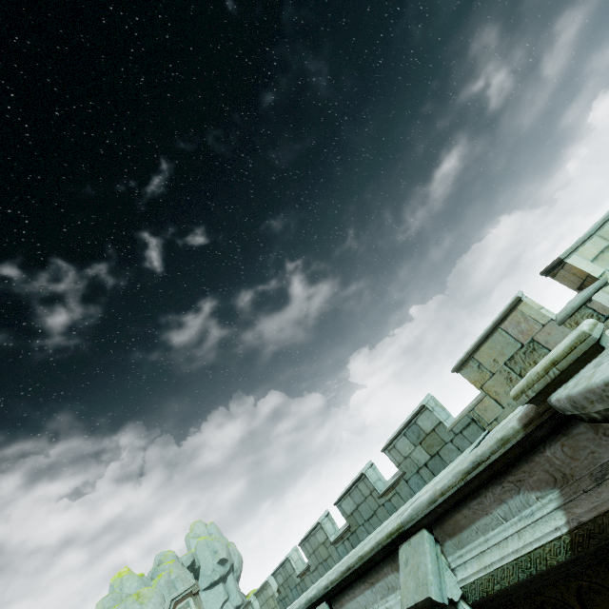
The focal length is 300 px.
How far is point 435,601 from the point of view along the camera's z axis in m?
3.71

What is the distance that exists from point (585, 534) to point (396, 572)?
314cm

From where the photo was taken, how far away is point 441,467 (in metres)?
8.02

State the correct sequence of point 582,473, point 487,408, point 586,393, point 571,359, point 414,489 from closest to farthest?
point 586,393, point 571,359, point 582,473, point 487,408, point 414,489

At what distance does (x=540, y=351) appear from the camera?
246 inches

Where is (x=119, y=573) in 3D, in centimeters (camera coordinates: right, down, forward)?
(-1972, 2864, 3244)

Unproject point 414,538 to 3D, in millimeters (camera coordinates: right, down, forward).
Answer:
(1626, 3455, 4504)

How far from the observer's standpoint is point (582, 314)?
5.73 m

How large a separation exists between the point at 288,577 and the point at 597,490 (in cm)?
1559

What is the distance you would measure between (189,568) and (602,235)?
5147 centimetres

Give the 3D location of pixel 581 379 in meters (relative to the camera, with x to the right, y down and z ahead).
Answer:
(2.28, 0.61, 2.50)

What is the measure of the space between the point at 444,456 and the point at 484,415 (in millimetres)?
1660

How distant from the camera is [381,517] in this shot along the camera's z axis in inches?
380

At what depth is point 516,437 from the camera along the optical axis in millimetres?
3389

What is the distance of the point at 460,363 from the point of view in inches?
290

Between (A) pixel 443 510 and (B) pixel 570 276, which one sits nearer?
(A) pixel 443 510

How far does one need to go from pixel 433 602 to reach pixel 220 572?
48.7 metres

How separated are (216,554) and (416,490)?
148 feet

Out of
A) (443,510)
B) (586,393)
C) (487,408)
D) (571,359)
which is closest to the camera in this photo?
(586,393)

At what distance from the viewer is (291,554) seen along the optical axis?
45.7 ft

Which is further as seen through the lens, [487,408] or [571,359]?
[487,408]

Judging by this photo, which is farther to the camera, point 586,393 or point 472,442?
point 472,442

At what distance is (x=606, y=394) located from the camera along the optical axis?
6.36 feet
